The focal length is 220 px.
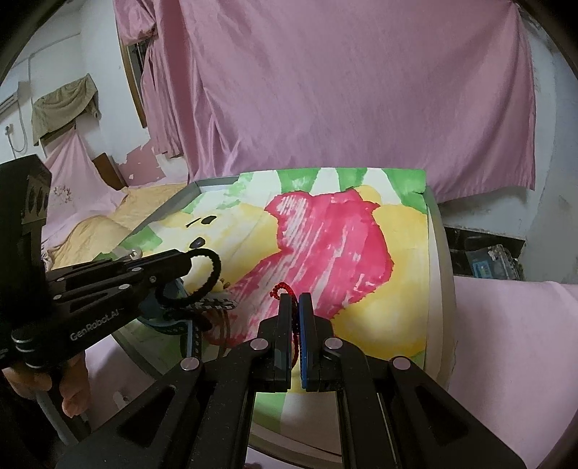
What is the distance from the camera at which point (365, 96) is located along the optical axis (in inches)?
24.21

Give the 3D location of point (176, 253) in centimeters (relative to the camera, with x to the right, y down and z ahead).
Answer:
(-8.8, 0.8, 15.5)

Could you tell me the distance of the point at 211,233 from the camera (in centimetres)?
25.7

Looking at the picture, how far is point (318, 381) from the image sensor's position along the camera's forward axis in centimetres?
6.5

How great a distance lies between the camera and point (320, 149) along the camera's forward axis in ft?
2.57

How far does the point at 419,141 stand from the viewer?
63.5 cm

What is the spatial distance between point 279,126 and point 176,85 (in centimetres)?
54.0

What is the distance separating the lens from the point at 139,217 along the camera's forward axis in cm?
122.3

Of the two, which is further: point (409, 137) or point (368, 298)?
point (409, 137)

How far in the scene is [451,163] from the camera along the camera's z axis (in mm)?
611

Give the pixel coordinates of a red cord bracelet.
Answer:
[279, 286]

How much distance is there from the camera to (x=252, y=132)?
2.562 ft

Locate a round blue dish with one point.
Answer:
(170,321)

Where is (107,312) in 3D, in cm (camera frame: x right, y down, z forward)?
(-9.2, 3.5, 7.9)

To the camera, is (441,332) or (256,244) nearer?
(441,332)

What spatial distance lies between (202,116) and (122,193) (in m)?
1.54

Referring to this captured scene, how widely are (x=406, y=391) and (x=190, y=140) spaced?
1.09m

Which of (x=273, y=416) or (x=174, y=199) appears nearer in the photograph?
(x=273, y=416)

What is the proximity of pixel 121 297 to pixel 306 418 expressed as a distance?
12.0 centimetres
